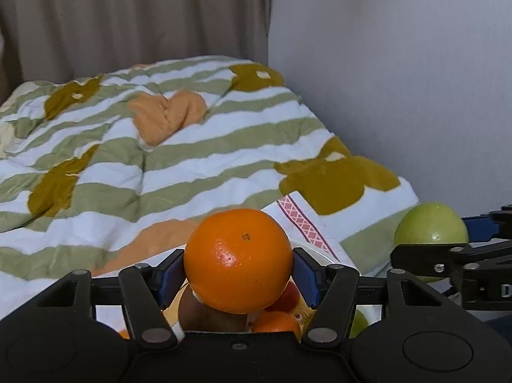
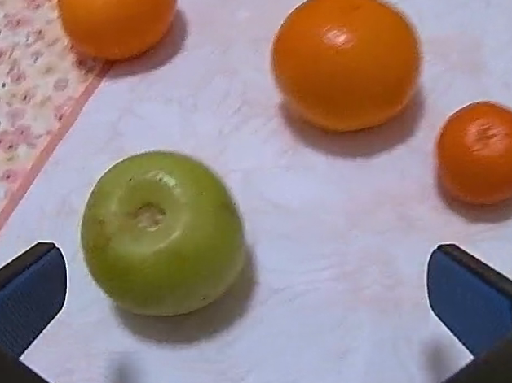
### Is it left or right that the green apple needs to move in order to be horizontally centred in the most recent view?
right

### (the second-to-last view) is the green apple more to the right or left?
right

